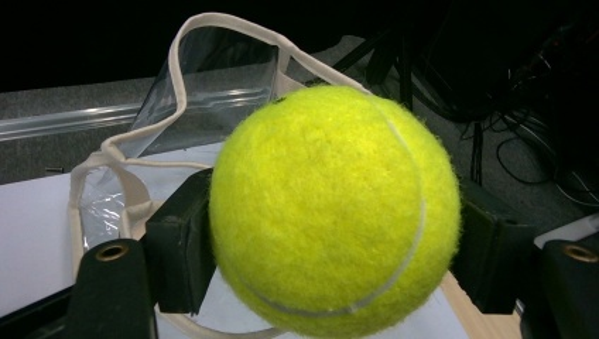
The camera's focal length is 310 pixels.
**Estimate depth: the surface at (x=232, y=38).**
254 millimeters

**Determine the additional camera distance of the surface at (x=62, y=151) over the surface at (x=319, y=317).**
1034 millimeters

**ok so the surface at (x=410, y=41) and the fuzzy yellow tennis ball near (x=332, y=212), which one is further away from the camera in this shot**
the surface at (x=410, y=41)

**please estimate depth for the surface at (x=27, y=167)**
1047 millimeters

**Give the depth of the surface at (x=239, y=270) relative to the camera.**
69 millimeters

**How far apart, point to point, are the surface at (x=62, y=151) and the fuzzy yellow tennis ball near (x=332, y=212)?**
1348 millimeters

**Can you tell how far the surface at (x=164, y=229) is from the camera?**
67 millimeters

